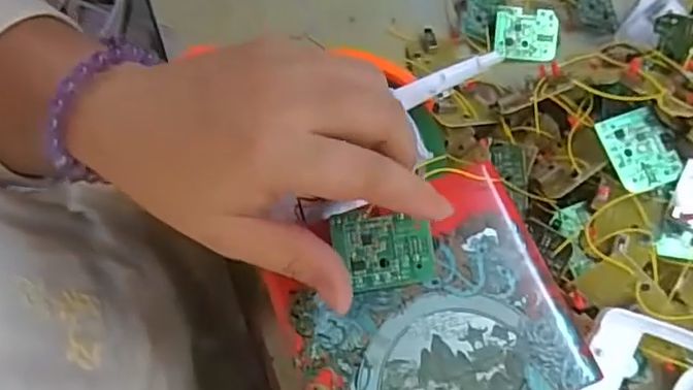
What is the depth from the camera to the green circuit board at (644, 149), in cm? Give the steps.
Opposite edges: (624, 112), (656, 187)
Real size across the line of sight ≈ 4.3 cm
Size in the image = √((656 − 624)² + (187 − 112)²) = 82 px
Focal length ≈ 610 px
Distance = focal length × real size ÷ size in the image = 610 × 4.3 ÷ 82 = 32.0 cm
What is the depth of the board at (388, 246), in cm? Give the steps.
Opposite edges: (332, 246), (434, 246)
Real size across the line of sight ≈ 4.3 cm
Size in the image = 434 − 332 = 102 px
Distance = focal length × real size ÷ size in the image = 610 × 4.3 ÷ 102 = 25.7 cm
